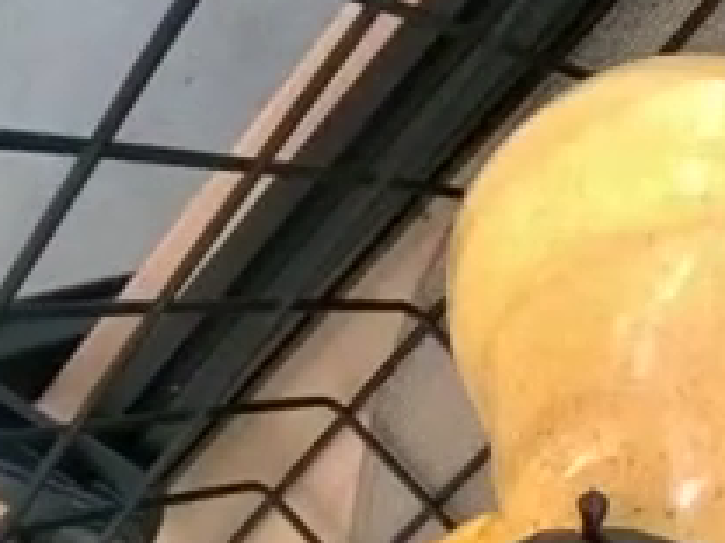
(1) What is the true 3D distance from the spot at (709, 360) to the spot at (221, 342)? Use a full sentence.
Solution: Taking depth into account, the spot at (709, 360) and the spot at (221, 342) are 126 mm apart.
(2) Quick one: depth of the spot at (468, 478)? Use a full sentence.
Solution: From the lens, the spot at (468, 478) is about 229 mm away.
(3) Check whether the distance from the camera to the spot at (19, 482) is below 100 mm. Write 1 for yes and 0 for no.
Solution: 0
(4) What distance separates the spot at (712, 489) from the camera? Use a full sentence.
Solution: The spot at (712, 489) has a depth from the camera of 132 mm.
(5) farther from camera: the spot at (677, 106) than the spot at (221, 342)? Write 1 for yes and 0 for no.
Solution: 0
